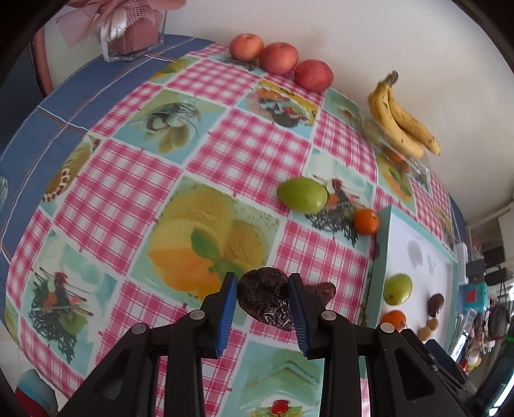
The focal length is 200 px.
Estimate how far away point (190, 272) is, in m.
0.161
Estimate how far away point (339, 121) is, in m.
0.303
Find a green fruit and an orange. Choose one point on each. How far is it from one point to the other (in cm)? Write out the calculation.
Green fruit: at (302, 194), depth ~ 18.5 cm
Orange: at (366, 222), depth ~ 20.8 cm
Gap across the image ~ 8.8 cm
Depth gap = 20.8 - 18.5 = 2.3 cm
Straight-line distance = sqrt(gap across the image**2 + depth gap**2) = sqrt(8.8**2 + 2.3**2) = 9.1 cm
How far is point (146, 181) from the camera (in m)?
0.173
